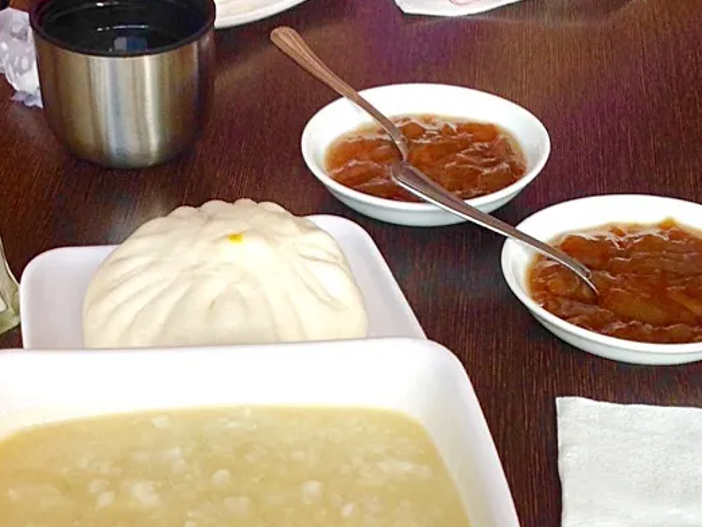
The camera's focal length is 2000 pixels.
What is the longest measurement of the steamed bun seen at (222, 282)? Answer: It measures roughly 0.081 metres.
